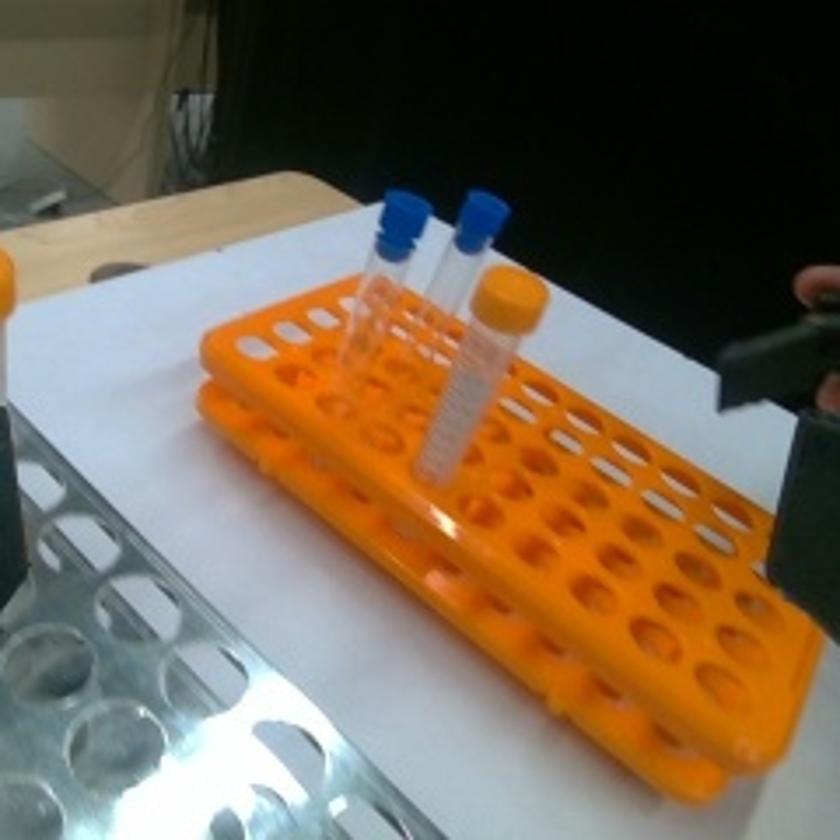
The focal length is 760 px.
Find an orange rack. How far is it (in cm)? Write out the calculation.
Position in the image: (586, 551)
Endpoints: (251, 315), (797, 713)
Apparent span = √((797 − 251)² + (713 − 315)²) = 676 px
Actual span ≈ 24.0 cm
Distance from the camera = focal length × actual span ÷ apparent span = 760 × 24.0 ÷ 676 = 27.0 cm
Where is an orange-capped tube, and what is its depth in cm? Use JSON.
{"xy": [509, 306], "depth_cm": 21.5}
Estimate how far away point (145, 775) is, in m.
0.145
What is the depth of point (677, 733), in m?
0.224
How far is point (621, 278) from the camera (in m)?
1.098
